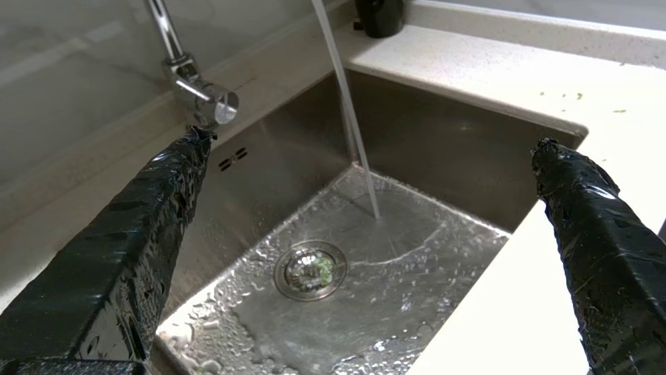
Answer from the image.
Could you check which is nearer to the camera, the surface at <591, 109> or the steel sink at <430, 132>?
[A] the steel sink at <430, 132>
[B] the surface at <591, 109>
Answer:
B
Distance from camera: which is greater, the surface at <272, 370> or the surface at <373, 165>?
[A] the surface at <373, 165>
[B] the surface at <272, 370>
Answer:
A
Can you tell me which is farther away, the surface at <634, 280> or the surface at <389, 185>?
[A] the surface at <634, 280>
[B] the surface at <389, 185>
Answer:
B
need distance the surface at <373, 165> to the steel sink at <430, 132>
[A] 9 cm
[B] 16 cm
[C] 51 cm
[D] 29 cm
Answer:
B
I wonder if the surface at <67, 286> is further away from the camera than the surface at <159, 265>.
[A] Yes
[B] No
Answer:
B
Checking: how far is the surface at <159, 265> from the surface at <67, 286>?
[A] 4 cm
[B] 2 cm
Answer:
B
